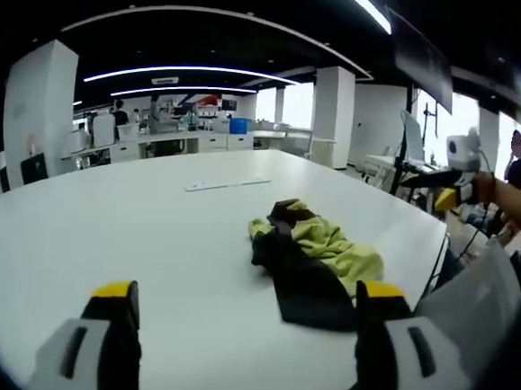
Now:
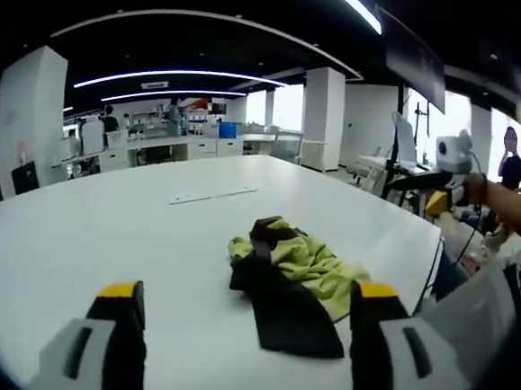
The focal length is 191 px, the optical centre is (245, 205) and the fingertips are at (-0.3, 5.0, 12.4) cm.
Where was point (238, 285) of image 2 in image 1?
[261, 260]
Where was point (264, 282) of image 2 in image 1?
[285, 258]
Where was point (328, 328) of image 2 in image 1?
[346, 303]
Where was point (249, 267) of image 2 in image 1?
[271, 243]
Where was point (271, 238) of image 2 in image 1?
[290, 218]
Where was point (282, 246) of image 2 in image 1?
[301, 225]
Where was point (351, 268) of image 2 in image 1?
[364, 249]
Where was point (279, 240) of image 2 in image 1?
[297, 220]
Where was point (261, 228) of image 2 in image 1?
[281, 209]
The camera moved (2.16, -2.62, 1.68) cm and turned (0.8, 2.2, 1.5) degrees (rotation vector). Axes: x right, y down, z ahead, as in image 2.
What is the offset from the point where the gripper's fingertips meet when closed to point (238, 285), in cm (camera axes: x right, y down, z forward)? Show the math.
In image 1: (261, 260)
Lens distortion: too large to triangulate
Depth ≈ 23.9 cm
Right of the camera ≈ -0.8 cm
Down from the camera ≈ 10.6 cm
Offset = (right, down, depth) - fingertips = (-0.8, 10.6, 23.9) - (-0.3, 5.0, 12.4) = (-0.5, 5.6, 11.5) cm
Would closing now pinch that exact spot? no
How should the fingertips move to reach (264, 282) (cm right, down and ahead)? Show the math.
In image 1: (285, 258)
Lens distortion: too large to triangulate
Depth ≈ 23.9 cm
Right of the camera ≈ 2.5 cm
Down from the camera ≈ 10.2 cm
Offset = (right, down, depth) - fingertips = (2.5, 10.2, 23.9) - (-0.3, 5.0, 12.4) = (2.8, 5.2, 11.5) cm
Would closing now pinch that exact spot? no
